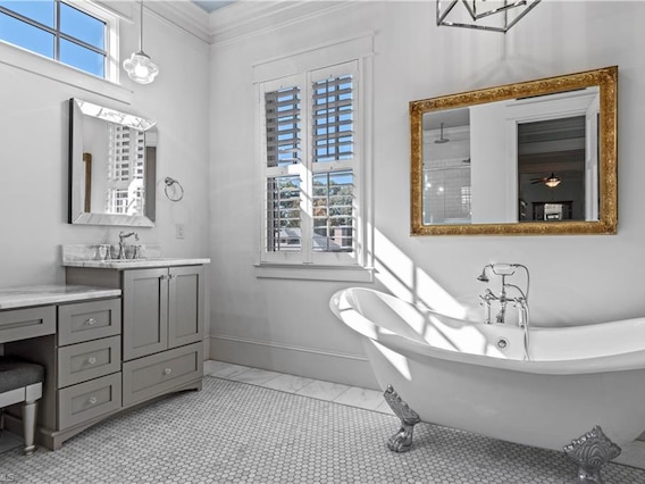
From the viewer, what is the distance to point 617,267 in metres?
2.34

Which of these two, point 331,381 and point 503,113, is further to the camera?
point 331,381

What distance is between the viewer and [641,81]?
7.51ft

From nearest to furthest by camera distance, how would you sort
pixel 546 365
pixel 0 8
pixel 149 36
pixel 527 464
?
pixel 546 365 < pixel 527 464 < pixel 0 8 < pixel 149 36

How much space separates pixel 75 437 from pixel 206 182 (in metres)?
2.23

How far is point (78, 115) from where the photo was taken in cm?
280

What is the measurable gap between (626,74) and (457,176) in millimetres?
1024

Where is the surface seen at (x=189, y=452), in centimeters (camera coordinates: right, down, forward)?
(-67, 105, 217)

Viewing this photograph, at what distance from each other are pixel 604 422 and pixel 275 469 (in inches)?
55.9

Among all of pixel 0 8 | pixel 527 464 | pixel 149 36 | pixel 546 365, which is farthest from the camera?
pixel 149 36

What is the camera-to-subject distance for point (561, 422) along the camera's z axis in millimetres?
1756

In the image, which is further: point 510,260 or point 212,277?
point 212,277

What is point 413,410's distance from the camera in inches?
83.0

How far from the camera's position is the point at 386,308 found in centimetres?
274

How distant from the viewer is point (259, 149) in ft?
11.8

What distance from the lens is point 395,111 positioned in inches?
118

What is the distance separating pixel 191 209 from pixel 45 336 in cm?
171

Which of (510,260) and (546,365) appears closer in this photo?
(546,365)

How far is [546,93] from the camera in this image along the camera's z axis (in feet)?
8.18

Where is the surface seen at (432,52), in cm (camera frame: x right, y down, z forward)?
(73, -126, 287)

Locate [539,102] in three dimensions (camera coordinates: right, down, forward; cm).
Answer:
(128, -82, 252)

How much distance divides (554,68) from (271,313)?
2.59 meters

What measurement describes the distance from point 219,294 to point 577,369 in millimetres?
2895
